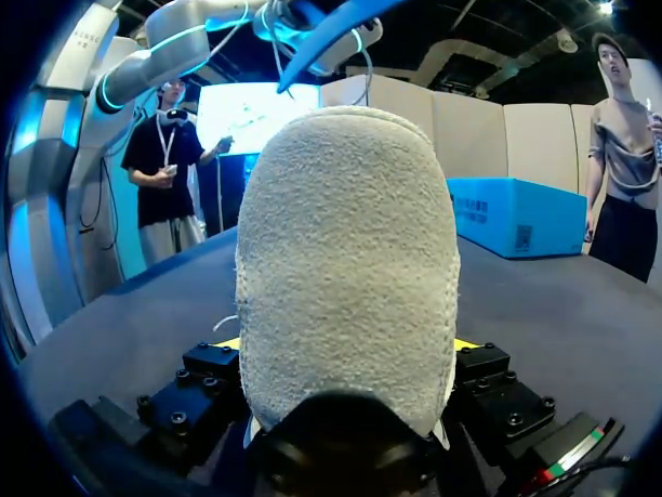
Input: How far is pixel [453, 130] from me, looking through this camera? A rough figure will do. Tell me briefly.
Output: Pixel [453, 130] has a depth from the camera of 1665 mm.
Input: How far is pixel [500, 258] from me, looking through this camera? A rough figure will do. Tell me briefly.
Output: Pixel [500, 258] has a depth from the camera of 317 mm.
Input: How far is pixel [348, 384] from me, looking through this camera? A rough figure will do. Tell me briefly.
Output: Pixel [348, 384] has a depth from the camera of 47 mm.
Input: How far is pixel [482, 240] from me, looking through this camera? A rough figure will do. Tell me briefly.
Output: Pixel [482, 240] has a depth from the camera of 384 mm.
Input: How far is pixel [527, 244] from me, looking through this camera? A rough figure will do. Tell me briefly.
Output: Pixel [527, 244] has a depth from the camera of 297 mm.
Input: How far is pixel [223, 219] from me, looking through this camera? A rough figure will do. Tell me briefly.
Output: Pixel [223, 219] has a depth from the camera of 1782 mm.
Input: Give the depth of pixel [518, 143] relative to the camera. A rough figure will do. Tell me briefly.
Output: The z-distance from the camera to pixel [518, 143] is 1454 mm.
Input: What's the as-the-crow-flies distance from pixel [453, 130] to pixel [348, 384]? A rough figure will do. Tell me briefly.
Output: The 3D distance between pixel [453, 130] and pixel [348, 384] comes to 2259 mm.
